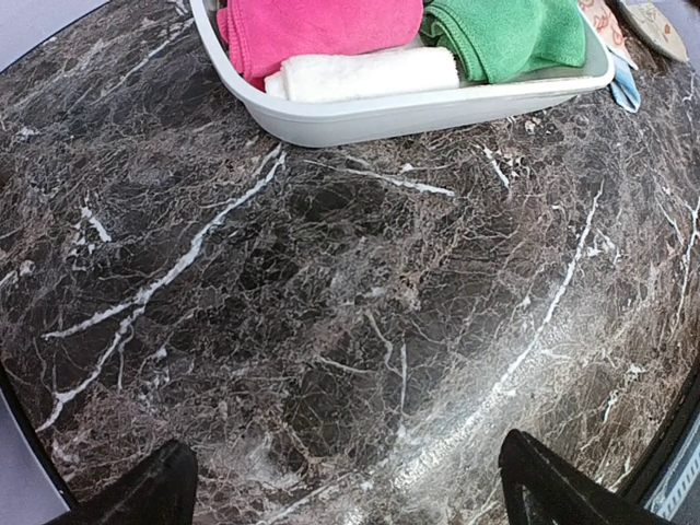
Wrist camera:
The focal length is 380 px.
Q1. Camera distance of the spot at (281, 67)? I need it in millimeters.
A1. approximately 218 mm

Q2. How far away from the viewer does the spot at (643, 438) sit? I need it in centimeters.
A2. approximately 25.6 cm

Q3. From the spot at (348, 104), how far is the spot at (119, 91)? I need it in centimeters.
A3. approximately 21.4 cm

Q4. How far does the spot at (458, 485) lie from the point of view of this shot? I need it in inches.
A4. approximately 9.0 in

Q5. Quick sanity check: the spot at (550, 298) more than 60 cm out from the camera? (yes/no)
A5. no

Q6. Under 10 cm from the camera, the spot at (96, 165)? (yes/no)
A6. no

